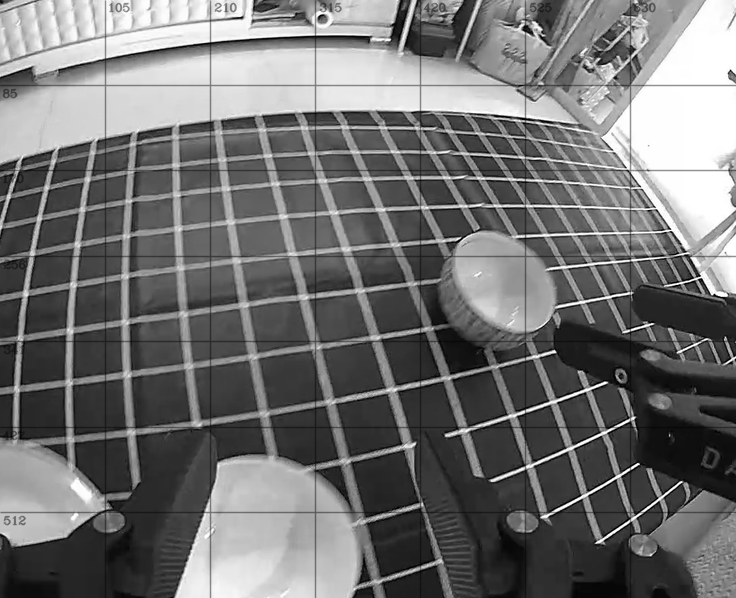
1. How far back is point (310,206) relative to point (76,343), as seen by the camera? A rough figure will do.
~5 inches.
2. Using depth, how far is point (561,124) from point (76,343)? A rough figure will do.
~31 inches.
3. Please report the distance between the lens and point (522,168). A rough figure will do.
~22 inches.
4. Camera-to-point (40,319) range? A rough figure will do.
~12 inches.
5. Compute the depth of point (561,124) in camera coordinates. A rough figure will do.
~27 inches.
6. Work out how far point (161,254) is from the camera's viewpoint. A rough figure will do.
~14 inches.
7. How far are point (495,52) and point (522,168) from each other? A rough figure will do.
~56 inches.
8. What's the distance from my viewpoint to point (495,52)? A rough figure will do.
~64 inches.
